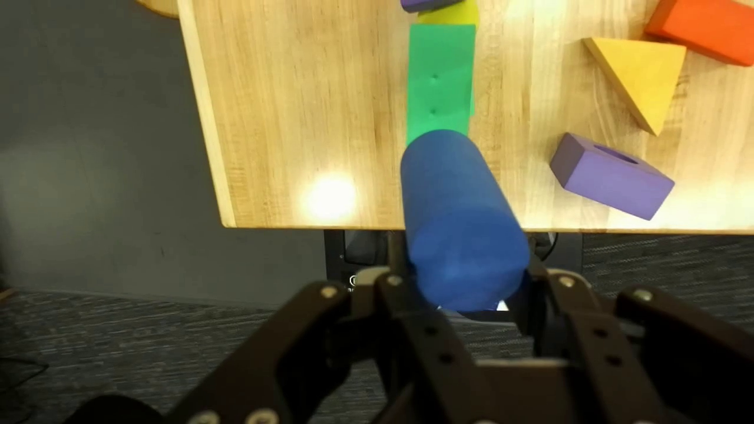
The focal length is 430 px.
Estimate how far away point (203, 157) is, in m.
1.683
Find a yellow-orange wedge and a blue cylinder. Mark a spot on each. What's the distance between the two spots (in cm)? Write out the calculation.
Yellow-orange wedge: at (641, 77), depth ~ 35.6 cm
Blue cylinder: at (453, 199), depth ~ 14.3 cm
Offset in the image plane ~ 22.0 cm
Depth offset = 35.6 - 14.3 = 21.3 cm
Straight-line distance = sqrt(offset in the image plane**2 + depth offset**2) = sqrt(22.0**2 + 21.3**2) = 30.6 cm
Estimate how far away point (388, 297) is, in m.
0.116
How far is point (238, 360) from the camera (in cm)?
9.1
